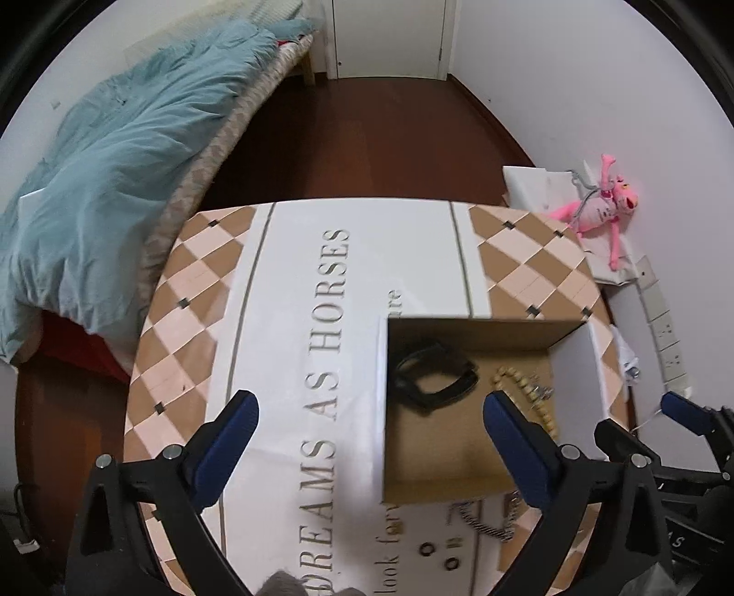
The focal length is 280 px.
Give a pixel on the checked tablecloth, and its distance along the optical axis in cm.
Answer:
(292, 284), 27.8 cm

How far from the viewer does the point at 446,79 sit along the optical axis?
1619 mm

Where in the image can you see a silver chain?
[474,522]

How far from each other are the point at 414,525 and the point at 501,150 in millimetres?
1542

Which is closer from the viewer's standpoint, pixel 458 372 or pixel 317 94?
pixel 458 372

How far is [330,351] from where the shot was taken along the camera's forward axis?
0.811 ft

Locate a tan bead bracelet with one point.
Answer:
(514, 378)

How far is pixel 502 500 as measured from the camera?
7.25 inches

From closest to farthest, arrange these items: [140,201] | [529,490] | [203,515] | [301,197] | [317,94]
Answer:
[529,490] < [203,515] < [140,201] < [301,197] < [317,94]

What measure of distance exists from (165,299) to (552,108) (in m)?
1.324

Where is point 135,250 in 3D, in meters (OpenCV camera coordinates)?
(-0.310, -0.081, 0.271)

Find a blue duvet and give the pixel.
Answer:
[105, 183]

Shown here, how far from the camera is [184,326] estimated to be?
256mm

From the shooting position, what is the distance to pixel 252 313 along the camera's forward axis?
0.862 feet

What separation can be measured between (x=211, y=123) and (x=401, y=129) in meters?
1.066

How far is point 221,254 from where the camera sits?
297mm

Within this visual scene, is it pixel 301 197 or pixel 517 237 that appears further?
pixel 301 197

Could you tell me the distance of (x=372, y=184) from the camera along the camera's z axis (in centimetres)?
99.5

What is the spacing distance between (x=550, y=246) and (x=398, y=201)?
0.678 feet

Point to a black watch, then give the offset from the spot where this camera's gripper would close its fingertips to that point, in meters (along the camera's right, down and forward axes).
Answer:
(416,389), offset (0.035, 0.024, 0.072)

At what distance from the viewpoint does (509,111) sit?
1029mm

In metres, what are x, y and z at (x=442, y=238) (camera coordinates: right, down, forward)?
(0.083, -0.082, 0.303)

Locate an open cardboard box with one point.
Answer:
[450, 454]
